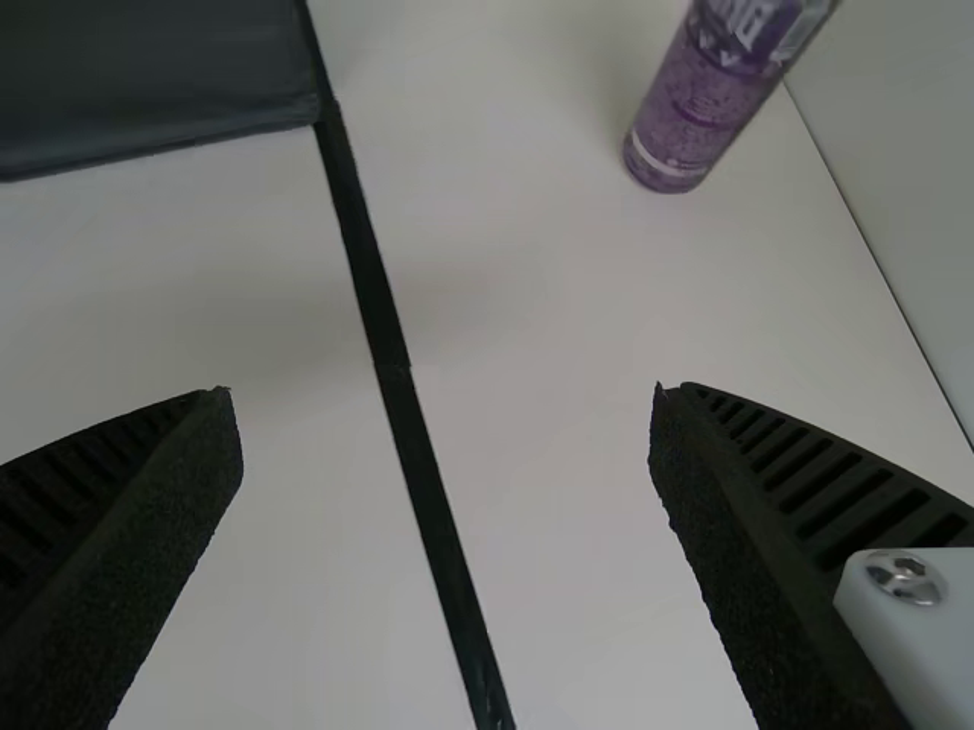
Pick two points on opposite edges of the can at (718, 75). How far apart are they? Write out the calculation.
Actual size ≈ 5.8 cm
Edge pixels: (672, 40), (760, 107)
Size in the image = √((760 - 672)² + (107 - 40)²) = 111 px
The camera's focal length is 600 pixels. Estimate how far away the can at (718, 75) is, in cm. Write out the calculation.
Distance = focal length × actual size / size in the image = 600 × 5.8 / 111 = 31.4 cm
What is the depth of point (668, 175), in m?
0.358
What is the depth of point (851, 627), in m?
0.062
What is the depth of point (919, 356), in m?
0.362
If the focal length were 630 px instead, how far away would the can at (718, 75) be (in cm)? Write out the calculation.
Distance = focal length × actual size / size in the image = 630 × 5.8 / 111 = 32.9 cm
